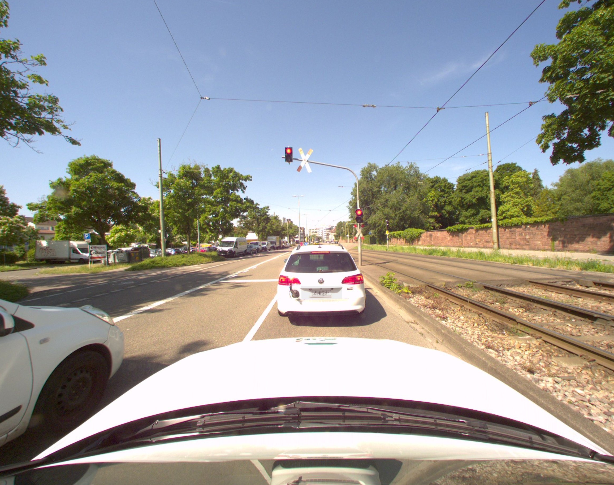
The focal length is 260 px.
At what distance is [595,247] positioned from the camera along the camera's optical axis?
13.1 metres

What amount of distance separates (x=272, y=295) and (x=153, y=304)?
2.97 metres

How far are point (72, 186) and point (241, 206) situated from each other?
15688 mm

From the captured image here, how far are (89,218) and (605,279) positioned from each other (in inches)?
1309

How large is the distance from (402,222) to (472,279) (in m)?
44.6

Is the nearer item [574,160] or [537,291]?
[537,291]

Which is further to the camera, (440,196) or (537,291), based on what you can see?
(440,196)

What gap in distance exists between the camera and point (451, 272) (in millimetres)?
9476

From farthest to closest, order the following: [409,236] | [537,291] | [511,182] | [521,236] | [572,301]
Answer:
[511,182] > [409,236] > [521,236] > [537,291] > [572,301]

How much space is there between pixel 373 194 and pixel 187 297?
5385 centimetres

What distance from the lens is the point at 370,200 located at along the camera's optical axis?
55298 mm

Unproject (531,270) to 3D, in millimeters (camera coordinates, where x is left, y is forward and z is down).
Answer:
(-8346, 9384, 1013)

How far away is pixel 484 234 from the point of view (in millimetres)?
21896

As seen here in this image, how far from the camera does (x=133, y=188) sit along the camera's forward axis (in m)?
27.2

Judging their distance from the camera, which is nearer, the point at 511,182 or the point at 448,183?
the point at 511,182

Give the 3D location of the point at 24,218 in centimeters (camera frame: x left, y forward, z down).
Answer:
(3321, 3108, -275)

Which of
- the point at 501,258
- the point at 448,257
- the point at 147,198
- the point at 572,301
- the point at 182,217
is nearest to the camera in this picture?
the point at 572,301

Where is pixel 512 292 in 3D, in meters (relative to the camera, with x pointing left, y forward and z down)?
(-5.00, 6.15, 1.19)

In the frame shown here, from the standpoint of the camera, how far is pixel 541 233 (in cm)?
1627

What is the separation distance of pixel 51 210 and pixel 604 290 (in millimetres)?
31492

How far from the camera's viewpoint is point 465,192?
3036 inches

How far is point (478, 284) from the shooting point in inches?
287

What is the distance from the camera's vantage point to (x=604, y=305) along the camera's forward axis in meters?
5.24
